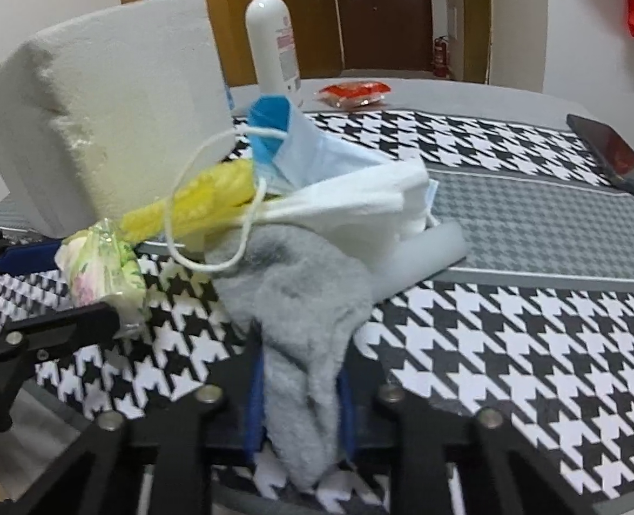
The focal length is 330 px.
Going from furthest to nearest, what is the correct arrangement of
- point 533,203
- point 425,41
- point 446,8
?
point 425,41 > point 446,8 > point 533,203

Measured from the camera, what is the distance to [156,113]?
0.649 ft

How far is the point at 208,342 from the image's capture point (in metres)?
0.152

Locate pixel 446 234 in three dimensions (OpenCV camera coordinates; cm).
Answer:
(7.0, -1.2, 16.8)

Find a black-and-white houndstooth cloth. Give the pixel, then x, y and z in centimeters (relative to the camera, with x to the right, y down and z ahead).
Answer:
[568, 310], at (13.4, 2.9, 13.6)

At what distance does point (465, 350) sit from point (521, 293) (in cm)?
5.0

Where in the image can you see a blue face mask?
[315,148]

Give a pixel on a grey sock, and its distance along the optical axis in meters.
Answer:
[304,305], 0.114 meters

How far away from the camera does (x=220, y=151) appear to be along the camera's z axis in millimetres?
284

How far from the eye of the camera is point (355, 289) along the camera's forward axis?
0.401 feet

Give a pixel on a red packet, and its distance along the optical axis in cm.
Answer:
(355, 92), 33.4 cm

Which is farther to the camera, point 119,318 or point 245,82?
point 245,82

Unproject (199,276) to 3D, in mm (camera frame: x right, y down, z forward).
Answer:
(-69, 12, 186)

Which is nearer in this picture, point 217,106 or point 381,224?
point 381,224

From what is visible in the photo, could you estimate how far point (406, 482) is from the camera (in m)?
0.054

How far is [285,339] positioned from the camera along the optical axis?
10.5 cm

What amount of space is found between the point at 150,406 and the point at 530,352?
0.578 feet

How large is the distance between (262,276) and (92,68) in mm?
160

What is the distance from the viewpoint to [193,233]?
13.8 centimetres

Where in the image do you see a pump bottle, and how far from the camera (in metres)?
(271, 35), 0.294 metres

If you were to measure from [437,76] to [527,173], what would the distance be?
353.9cm

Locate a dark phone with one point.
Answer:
(617, 159)

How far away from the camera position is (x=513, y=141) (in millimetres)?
270
